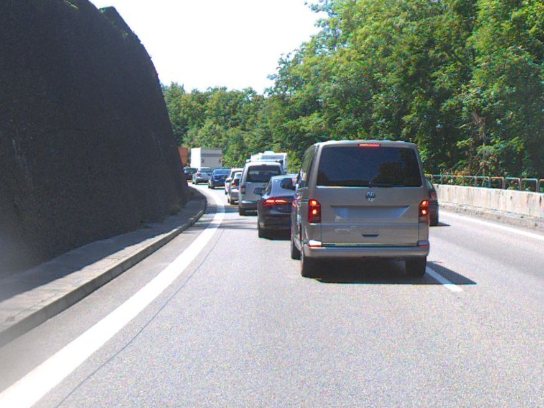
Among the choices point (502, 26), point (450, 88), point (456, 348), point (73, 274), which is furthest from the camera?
point (450, 88)

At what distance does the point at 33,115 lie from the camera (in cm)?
1675

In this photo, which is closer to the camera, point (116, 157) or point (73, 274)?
point (73, 274)

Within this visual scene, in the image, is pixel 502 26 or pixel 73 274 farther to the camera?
pixel 502 26

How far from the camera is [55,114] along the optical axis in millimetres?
18394

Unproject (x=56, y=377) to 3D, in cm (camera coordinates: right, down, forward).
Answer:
(-159, 123, 766)

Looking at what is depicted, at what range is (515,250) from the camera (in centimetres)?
1957

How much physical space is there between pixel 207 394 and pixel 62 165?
11432 mm

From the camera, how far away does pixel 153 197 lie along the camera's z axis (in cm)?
2910

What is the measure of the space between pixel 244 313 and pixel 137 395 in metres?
4.18

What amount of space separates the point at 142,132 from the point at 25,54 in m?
13.5

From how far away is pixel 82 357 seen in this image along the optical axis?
27.8 feet

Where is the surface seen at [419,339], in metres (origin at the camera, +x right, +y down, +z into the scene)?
(1.37, 1.20, 9.30)

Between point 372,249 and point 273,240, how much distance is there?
28.9 feet

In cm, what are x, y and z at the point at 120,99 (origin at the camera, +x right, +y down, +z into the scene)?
(-410, -270, 2763)

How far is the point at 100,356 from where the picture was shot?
27.7 ft

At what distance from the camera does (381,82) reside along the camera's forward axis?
72.8 metres

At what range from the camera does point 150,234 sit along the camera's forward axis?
22649 millimetres

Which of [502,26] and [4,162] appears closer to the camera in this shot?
[4,162]

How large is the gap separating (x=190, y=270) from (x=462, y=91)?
142 ft

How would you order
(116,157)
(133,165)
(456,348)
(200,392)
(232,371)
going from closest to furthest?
1. (200,392)
2. (232,371)
3. (456,348)
4. (116,157)
5. (133,165)

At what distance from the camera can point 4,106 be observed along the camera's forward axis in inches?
598

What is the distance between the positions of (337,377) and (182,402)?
4.22 feet
